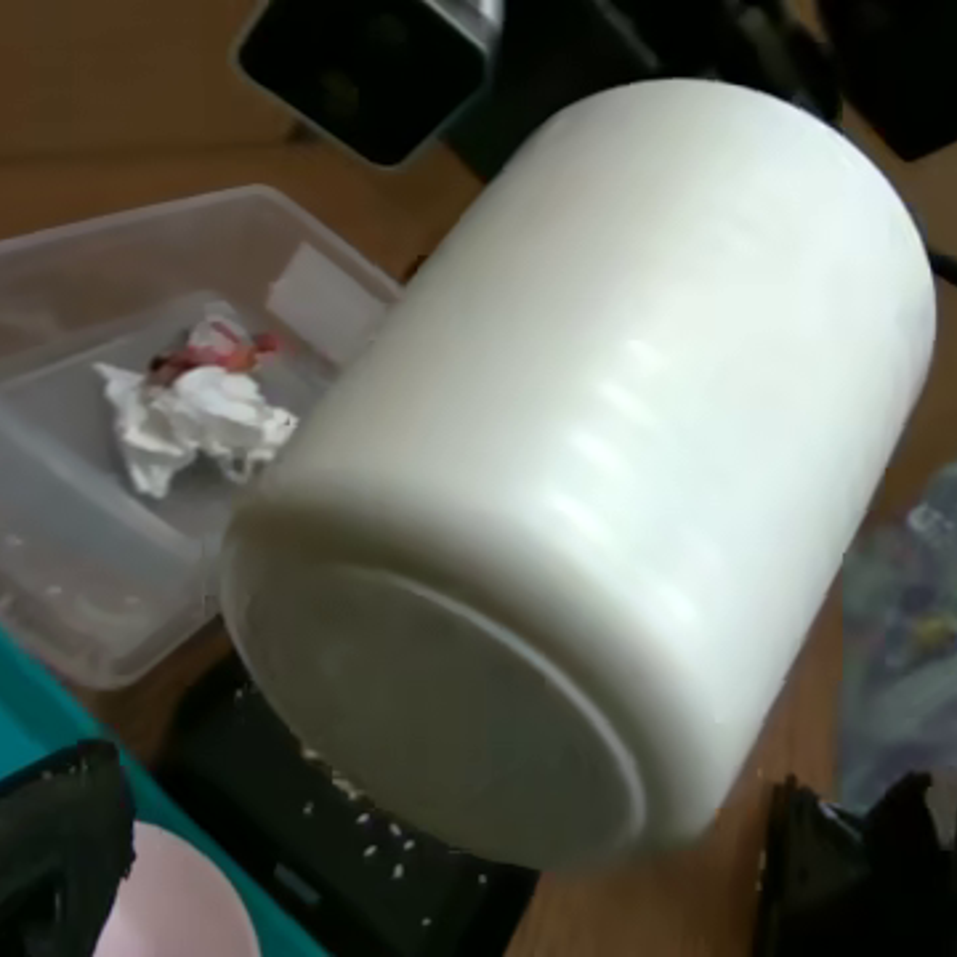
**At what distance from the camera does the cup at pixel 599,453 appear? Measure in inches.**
about 3.3 inches

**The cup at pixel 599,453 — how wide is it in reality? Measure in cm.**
about 6.0 centimetres

